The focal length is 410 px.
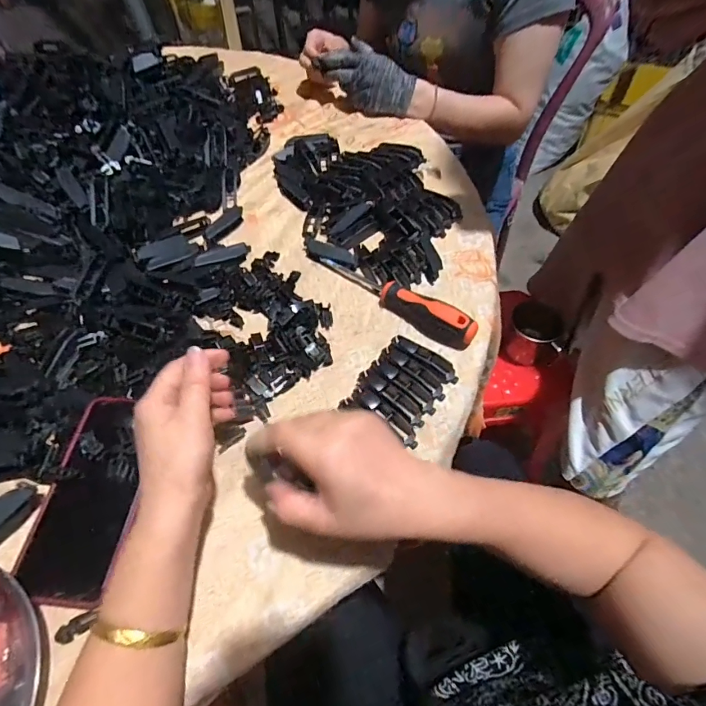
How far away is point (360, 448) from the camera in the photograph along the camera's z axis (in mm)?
257

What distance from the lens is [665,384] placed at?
20.80 inches

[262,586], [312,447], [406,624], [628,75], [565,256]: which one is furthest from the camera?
[628,75]

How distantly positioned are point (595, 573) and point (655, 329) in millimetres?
331

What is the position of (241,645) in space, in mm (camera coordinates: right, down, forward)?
(-81, 212, 295)

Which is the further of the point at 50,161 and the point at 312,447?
the point at 50,161

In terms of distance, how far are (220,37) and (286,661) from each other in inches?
85.69

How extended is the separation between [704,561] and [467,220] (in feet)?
3.698

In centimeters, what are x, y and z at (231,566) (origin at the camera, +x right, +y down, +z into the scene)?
(-9.7, 17.1, 32.7)

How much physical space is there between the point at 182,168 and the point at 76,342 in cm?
26.8

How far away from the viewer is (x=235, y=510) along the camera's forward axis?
348 mm

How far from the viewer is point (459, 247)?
0.513 metres

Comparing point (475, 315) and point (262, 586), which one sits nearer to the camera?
point (262, 586)

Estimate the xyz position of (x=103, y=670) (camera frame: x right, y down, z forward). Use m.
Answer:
(-0.144, 0.184, 0.236)

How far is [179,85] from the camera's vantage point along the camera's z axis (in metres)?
0.656

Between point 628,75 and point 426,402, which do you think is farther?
point 628,75

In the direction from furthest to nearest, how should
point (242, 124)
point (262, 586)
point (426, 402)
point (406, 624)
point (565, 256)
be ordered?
point (565, 256) → point (242, 124) → point (406, 624) → point (426, 402) → point (262, 586)

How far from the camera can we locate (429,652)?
46.6cm

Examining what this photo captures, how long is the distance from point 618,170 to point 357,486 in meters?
0.571

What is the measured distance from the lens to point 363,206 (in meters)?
0.528

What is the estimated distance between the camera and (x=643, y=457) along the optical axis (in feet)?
1.932

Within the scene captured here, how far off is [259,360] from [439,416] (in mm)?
189

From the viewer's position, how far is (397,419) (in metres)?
0.382
